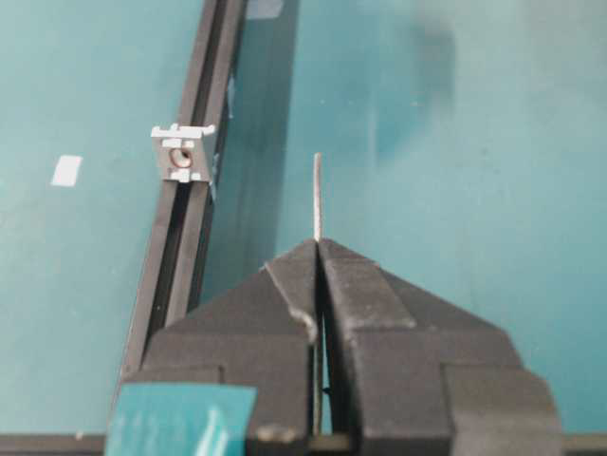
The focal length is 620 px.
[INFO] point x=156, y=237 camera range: 0.24 meters
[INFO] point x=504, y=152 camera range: 0.31 meters
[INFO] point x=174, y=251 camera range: 0.24 meters
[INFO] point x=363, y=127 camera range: 0.32 meters
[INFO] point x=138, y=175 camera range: 0.30 meters
